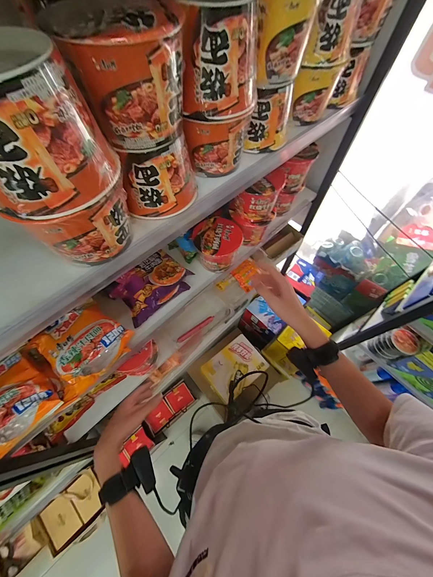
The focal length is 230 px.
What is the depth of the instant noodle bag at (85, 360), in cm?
52.6
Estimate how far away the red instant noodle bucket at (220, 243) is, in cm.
67.5
